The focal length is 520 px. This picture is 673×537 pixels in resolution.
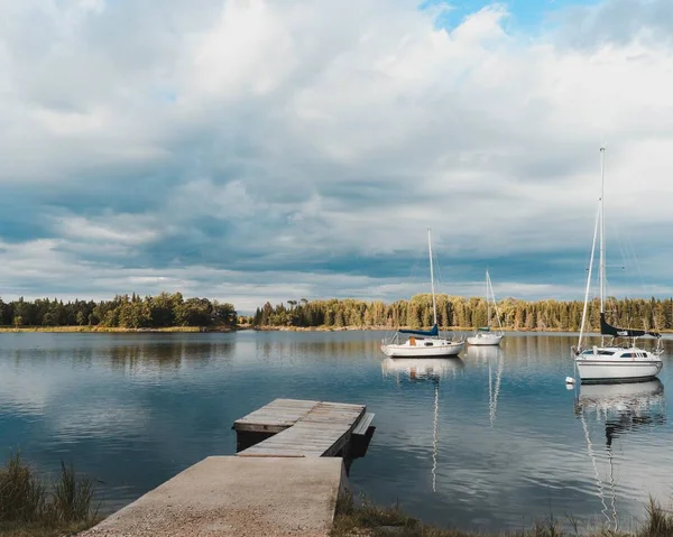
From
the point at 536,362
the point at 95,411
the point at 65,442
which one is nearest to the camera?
the point at 65,442

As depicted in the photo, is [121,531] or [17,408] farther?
[17,408]

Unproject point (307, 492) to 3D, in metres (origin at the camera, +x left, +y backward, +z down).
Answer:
(0.68, -12.42, 5.32)

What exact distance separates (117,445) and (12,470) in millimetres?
11396

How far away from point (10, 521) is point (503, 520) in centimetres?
1337

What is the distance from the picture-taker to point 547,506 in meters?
17.2

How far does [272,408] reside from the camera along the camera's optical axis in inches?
1147

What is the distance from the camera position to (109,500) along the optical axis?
17141 millimetres

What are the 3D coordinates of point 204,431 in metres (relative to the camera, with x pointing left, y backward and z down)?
(7.27, -28.91, 8.97)

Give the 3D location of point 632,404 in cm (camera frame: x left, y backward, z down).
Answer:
(-2185, -3875, 1003)

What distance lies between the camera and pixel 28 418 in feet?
107

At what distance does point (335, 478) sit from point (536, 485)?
9.68 metres

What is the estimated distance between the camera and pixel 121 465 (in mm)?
21625

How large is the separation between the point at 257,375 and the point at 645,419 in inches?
1498

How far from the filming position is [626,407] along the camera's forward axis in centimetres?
3734

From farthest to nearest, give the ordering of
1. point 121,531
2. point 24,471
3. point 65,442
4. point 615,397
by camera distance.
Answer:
point 615,397 → point 65,442 → point 24,471 → point 121,531

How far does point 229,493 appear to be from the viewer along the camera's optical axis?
12352 mm

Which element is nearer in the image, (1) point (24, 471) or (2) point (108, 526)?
(2) point (108, 526)

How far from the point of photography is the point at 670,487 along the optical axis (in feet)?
63.0

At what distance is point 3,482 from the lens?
46.4ft

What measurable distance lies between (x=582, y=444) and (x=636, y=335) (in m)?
30.1

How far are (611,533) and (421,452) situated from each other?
12.1 m
